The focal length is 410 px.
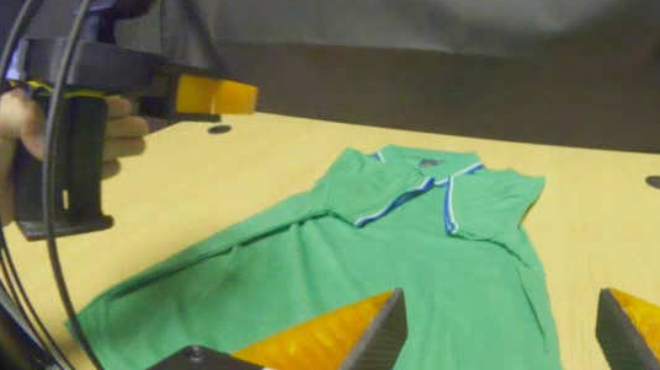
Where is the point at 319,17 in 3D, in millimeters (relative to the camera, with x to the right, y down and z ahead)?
(-45, -371, 745)

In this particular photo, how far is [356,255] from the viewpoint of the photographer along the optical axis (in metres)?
0.420

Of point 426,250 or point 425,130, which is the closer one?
point 426,250

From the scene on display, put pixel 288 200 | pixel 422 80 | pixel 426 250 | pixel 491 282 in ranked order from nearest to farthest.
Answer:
1. pixel 491 282
2. pixel 426 250
3. pixel 288 200
4. pixel 422 80

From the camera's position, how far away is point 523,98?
24.13 inches

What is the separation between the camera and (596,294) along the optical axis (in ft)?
0.980

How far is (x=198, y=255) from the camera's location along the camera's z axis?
43.4 cm

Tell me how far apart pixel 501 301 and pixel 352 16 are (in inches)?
24.78

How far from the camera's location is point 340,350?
11.6 cm

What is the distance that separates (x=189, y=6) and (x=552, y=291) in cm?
106.7

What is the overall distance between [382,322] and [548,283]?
275mm

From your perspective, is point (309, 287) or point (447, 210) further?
point (447, 210)

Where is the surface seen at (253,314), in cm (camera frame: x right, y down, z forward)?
(-8.4, 13.5, 35.4)

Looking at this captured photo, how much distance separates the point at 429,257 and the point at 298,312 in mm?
153

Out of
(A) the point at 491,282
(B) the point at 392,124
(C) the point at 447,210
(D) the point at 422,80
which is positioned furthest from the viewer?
(B) the point at 392,124

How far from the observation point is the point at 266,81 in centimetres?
88.1

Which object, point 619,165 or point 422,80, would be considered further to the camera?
point 422,80

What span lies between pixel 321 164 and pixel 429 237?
0.865ft

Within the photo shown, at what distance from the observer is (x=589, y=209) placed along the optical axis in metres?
0.424

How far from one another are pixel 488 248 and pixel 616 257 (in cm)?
14.2

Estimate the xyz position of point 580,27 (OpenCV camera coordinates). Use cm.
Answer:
(38.9, -29.2, 49.6)

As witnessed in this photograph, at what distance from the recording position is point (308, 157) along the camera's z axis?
2.184 ft

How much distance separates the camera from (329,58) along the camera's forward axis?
0.767 m
